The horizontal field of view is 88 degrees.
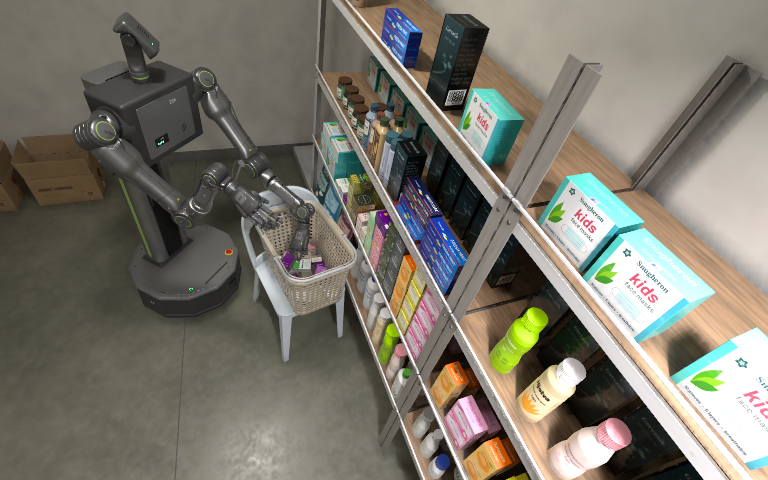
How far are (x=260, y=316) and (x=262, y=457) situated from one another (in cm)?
80.0

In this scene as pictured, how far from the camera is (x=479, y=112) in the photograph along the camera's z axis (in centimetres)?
91.4

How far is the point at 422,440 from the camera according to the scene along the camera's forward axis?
65.39 inches

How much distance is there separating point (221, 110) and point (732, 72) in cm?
176.9

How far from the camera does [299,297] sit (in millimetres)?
1858

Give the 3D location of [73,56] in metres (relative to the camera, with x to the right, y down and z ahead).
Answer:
(-1.968, -1.163, 2.511)

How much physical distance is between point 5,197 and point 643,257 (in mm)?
3503

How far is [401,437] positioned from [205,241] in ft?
5.311

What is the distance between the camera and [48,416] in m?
1.901

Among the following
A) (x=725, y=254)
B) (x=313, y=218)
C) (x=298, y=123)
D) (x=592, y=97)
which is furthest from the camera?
(x=298, y=123)

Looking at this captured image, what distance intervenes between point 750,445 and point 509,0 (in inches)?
52.65

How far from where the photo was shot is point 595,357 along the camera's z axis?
3.133ft

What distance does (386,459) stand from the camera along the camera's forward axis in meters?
2.019

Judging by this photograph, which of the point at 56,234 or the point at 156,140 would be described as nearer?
the point at 156,140

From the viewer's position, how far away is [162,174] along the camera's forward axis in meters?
1.987

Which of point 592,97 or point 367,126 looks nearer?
point 592,97

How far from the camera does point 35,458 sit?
1.783 meters

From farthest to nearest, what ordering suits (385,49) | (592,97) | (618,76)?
1. (385,49)
2. (592,97)
3. (618,76)

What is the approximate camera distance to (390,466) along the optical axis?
6.563ft

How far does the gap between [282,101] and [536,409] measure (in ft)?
9.897

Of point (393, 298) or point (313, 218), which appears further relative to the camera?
point (313, 218)

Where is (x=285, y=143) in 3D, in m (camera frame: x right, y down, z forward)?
(-0.879, -0.862, 3.537)

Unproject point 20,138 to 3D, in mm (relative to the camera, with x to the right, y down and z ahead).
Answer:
(-2515, -702, 2740)
